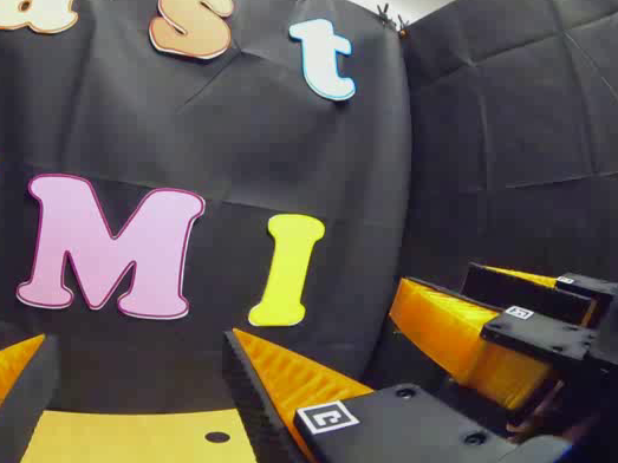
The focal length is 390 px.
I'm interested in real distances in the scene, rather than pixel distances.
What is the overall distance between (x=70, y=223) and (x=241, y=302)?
0.424 meters

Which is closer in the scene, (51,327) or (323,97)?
(51,327)

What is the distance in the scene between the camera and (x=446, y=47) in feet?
3.353

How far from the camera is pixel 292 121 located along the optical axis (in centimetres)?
87.7

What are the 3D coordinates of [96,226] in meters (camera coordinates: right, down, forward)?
(-0.399, -0.004, 0.634)

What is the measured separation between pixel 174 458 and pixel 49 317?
42.0 cm

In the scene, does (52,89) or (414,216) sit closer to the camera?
(52,89)

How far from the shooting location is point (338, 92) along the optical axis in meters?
0.954

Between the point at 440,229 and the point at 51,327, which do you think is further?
the point at 440,229

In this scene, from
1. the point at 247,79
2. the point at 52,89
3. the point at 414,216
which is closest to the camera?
the point at 52,89

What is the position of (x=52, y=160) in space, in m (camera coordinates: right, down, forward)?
(-0.473, -0.148, 0.573)

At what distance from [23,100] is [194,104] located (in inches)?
14.33

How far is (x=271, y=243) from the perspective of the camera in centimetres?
86.0

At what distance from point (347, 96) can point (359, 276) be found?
0.538 m

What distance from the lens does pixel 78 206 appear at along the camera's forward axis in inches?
24.07

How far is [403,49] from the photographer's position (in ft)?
3.701

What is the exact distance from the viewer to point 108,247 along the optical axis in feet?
2.138

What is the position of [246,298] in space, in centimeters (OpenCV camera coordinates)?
(-13.3, 17.1, 84.4)

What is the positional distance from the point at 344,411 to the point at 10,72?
0.808m

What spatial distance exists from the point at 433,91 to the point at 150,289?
3.312ft

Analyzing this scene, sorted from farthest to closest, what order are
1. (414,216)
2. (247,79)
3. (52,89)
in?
(414,216), (247,79), (52,89)

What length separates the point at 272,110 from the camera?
33.40 inches

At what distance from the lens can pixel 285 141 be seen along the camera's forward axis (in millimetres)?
869
